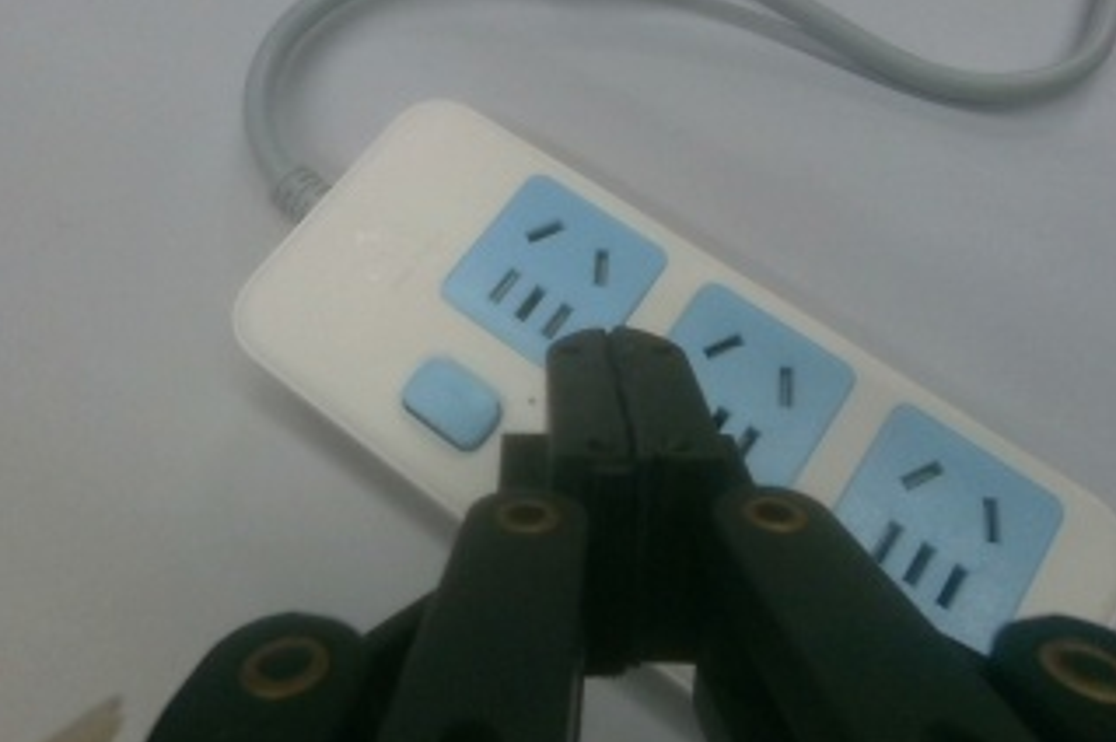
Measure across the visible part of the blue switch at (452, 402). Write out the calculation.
Actual span ≈ 1.2 cm
Opposite edges: (434, 428), (471, 377)
Apparent span = √((471 - 434)² + (428 - 377)²) = 63 px
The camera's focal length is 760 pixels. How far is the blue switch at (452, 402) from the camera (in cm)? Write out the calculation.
Depth = focal length · actual span / apparent span = 760 · 1.2 / 63 = 14.5 cm
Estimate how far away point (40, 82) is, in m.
0.21
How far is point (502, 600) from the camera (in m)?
0.06
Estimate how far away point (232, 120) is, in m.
0.20
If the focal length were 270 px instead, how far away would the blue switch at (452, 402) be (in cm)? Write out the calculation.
Depth = focal length · actual span / apparent span = 270 · 1.2 / 63 = 5.1 cm
